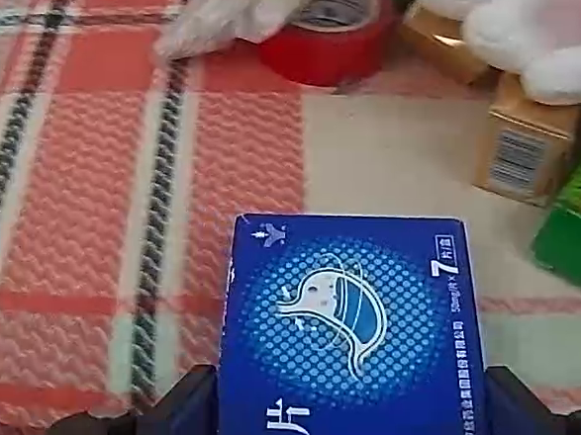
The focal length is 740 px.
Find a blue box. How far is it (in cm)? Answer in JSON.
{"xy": [352, 386], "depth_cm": 13.9}
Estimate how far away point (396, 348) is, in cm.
14.5
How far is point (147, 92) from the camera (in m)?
0.231
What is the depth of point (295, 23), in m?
0.229
